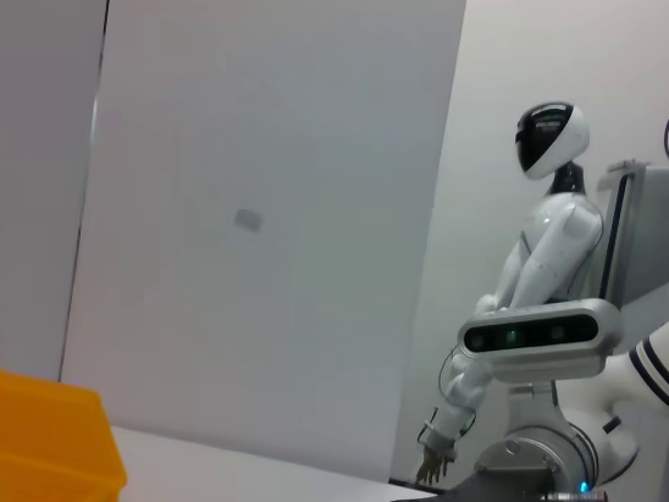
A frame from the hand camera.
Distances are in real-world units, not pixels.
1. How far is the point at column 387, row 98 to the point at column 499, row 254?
The distance is about 66.2 in.
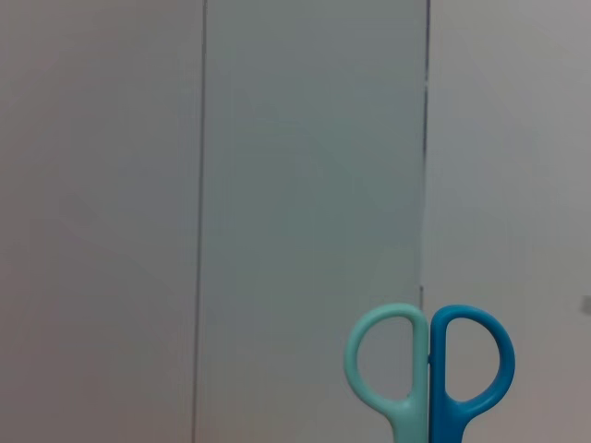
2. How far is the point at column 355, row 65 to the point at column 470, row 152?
The distance is about 8.0 in.
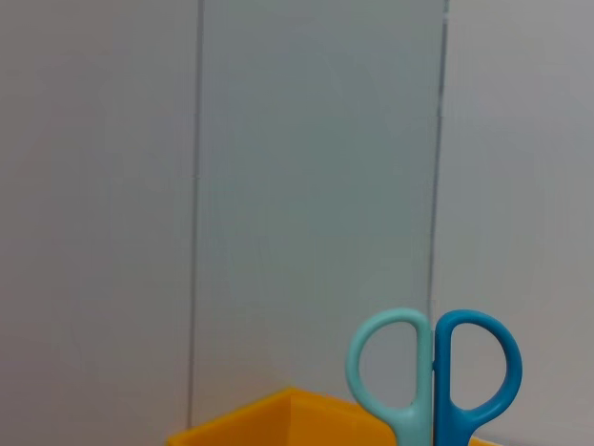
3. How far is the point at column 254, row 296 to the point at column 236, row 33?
The distance is about 7.8 in.
